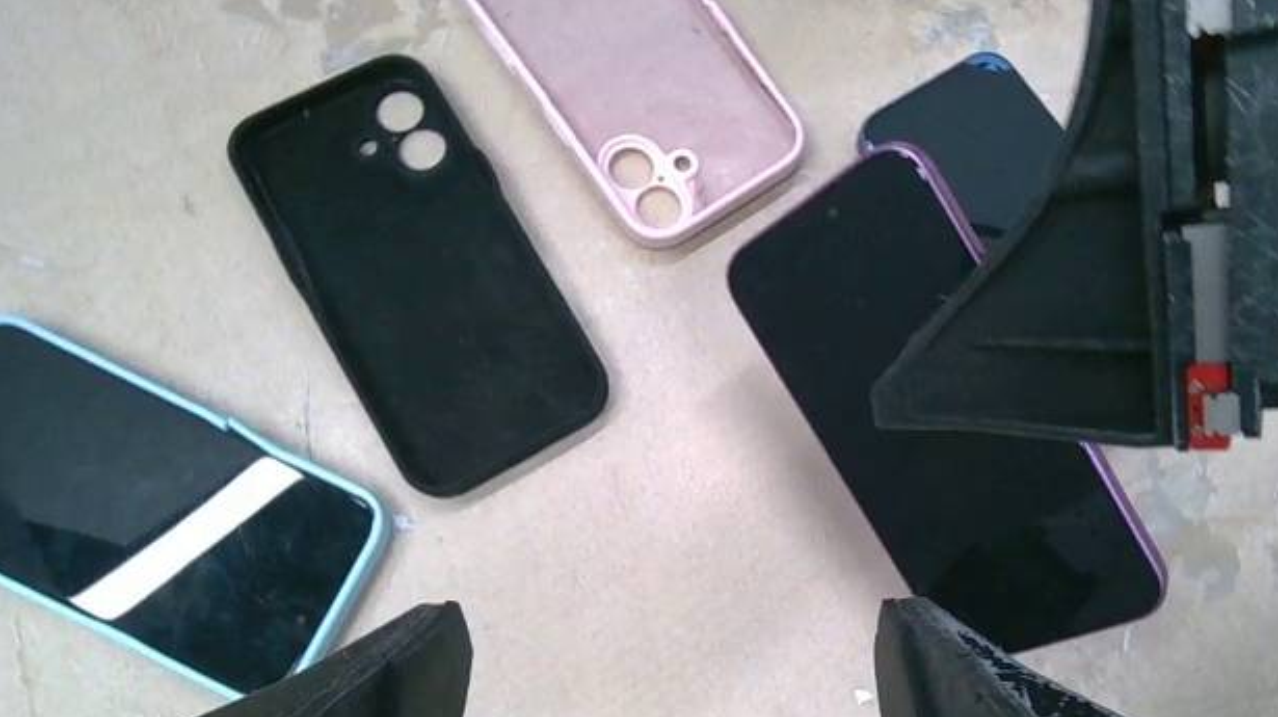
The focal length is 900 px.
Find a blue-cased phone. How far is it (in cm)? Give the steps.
Pixel: (119, 506)
Opposite edges: (71, 615), (183, 400)
Apparent span = √((183 − 71)² + (615 − 400)²) = 242 px
Actual span ≈ 7.4 cm
Depth = focal length × actual span / apparent span = 900 × 7.4 / 242 = 27.5 cm
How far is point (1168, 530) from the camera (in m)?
0.319
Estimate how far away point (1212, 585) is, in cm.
31.7
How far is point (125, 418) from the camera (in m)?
0.283
